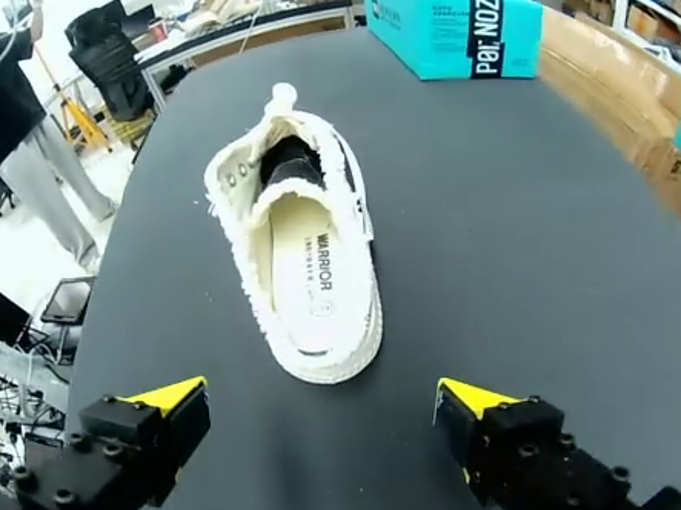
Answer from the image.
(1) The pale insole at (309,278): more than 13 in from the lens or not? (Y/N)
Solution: N
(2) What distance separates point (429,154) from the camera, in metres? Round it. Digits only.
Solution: 0.32
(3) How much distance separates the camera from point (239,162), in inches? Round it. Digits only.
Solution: 8
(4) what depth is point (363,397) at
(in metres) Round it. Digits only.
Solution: 0.20
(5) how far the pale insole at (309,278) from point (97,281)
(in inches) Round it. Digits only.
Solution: 10
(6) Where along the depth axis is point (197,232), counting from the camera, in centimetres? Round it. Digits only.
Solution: 30
